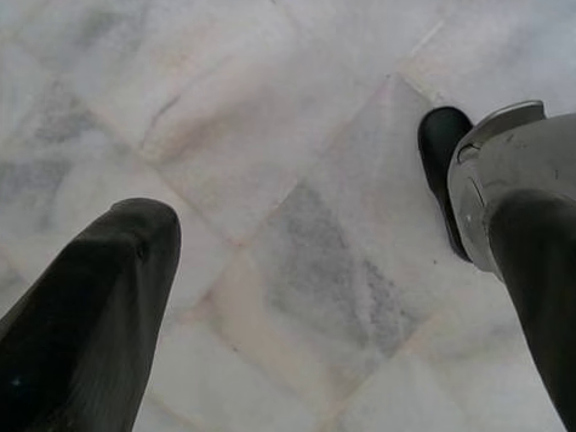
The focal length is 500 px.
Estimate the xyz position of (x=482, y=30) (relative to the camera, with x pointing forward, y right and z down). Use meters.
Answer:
(0.570, 0.232, -0.221)

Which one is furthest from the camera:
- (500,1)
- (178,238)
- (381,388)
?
(381,388)

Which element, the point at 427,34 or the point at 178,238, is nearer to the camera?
the point at 178,238

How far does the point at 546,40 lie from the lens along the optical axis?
56.1cm

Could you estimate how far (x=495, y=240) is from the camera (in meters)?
0.095

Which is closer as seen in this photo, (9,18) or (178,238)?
(178,238)

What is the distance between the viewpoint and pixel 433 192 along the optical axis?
61.1 cm

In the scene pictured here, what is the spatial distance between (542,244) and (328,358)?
625 mm

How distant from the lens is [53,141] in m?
0.698

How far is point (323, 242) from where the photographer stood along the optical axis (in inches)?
25.60

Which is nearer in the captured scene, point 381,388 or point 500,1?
point 500,1

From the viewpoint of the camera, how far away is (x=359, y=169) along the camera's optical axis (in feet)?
2.055

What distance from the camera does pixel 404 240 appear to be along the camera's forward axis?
63.4 cm

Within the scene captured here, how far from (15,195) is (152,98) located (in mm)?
260

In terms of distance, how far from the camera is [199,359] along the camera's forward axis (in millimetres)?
712

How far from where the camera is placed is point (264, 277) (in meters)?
0.672

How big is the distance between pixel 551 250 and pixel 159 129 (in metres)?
0.634

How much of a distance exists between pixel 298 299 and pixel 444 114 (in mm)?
302

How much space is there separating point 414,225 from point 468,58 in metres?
0.214

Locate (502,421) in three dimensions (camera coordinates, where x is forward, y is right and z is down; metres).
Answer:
(0.658, 0.284, 0.272)

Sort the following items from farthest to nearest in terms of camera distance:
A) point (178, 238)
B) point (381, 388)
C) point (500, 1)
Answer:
1. point (381, 388)
2. point (500, 1)
3. point (178, 238)

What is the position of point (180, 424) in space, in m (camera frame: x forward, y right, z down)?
(0.739, -0.157, 0.302)

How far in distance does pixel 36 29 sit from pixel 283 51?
13.68 inches
